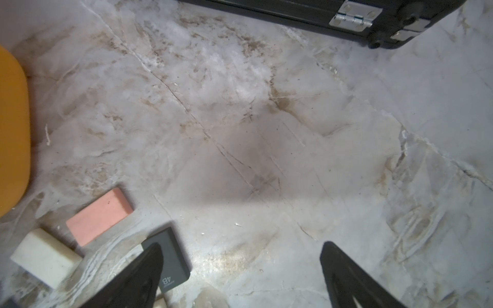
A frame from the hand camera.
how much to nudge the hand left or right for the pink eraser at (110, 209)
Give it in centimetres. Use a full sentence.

The lateral offset of the pink eraser at (110, 209) from the gripper fingertips is 11.3 cm to the left.

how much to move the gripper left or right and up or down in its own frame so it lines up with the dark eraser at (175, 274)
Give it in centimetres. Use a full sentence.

Aligning the claw with the dark eraser at (175, 274) in the gripper's own frame takes 5.8 cm to the left and 6.4 cm down.

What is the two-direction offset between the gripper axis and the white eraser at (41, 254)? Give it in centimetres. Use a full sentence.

The alignment correction needed for the white eraser at (41, 254) in the gripper frame is 16.4 cm to the left and 4.4 cm down.

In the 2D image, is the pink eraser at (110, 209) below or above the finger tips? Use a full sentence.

The pink eraser at (110, 209) appears above the finger tips in the 2D image.

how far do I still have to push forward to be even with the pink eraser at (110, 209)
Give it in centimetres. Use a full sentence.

The axial distance from the jaws to the pink eraser at (110, 209) is 4.8 cm.

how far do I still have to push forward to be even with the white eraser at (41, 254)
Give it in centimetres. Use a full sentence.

Along the gripper's pointing direction, the white eraser at (41, 254) lies ahead of the fingertips by 2.7 cm.

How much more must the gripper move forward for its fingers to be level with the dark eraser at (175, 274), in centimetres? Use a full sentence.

To be level with the dark eraser at (175, 274), the gripper must still advance 2.6 cm.

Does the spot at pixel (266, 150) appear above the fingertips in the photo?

Yes.

